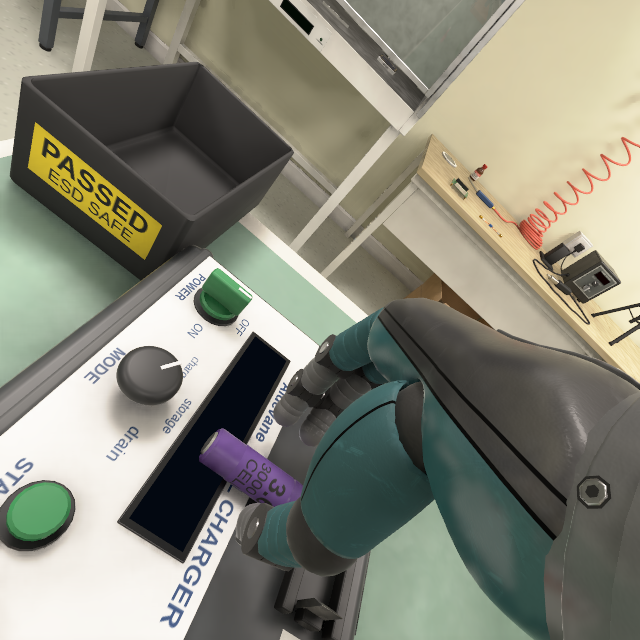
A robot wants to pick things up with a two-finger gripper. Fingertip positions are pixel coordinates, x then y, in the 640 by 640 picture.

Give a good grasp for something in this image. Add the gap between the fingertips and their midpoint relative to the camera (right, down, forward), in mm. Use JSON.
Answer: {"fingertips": [[90, 360], [190, 412]], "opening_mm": 51, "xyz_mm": [-83, 32, 179]}

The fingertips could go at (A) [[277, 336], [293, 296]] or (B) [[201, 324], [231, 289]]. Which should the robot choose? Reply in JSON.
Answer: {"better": "B", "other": "misses"}

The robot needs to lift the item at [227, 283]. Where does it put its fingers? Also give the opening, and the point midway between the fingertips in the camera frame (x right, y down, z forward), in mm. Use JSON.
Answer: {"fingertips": [[194, 340], [233, 273]], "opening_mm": 64, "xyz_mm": [-63, -10, 232]}

